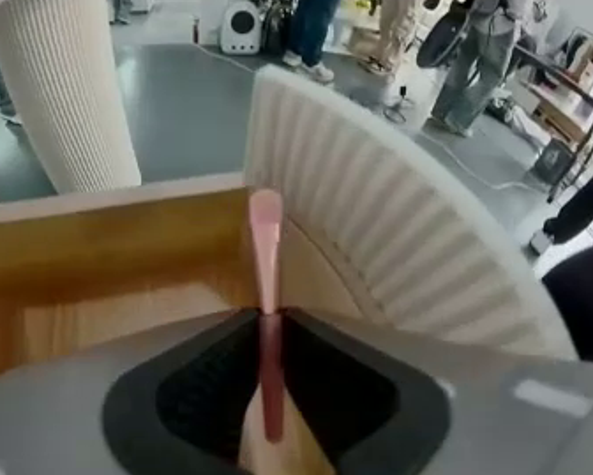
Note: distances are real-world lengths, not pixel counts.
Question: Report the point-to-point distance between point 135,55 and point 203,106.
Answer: 0.99 meters.

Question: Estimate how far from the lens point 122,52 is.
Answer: 1.51 meters.

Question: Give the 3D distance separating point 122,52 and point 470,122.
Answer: 2.75 meters.

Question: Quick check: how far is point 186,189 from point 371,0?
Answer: 3.44 meters.

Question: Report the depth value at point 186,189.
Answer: 0.16 meters.

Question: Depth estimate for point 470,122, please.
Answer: 1.67 meters.

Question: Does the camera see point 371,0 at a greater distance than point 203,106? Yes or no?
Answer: Yes.

